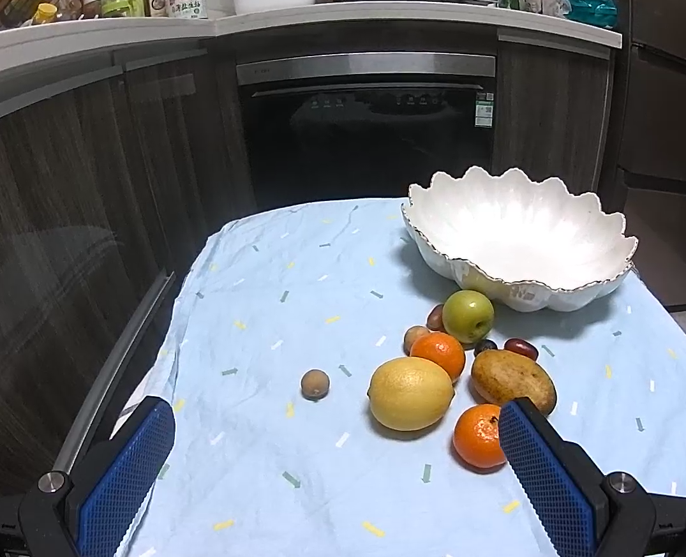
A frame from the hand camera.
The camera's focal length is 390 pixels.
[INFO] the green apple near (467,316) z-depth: 0.332 m
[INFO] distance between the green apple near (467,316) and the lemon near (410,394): 0.108 m
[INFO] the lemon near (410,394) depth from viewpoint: 0.259 m
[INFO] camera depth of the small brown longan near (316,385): 0.303 m
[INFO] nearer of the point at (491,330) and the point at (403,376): the point at (403,376)
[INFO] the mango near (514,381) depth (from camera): 0.271 m
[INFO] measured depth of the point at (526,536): 0.193 m
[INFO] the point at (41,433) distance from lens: 0.274 m
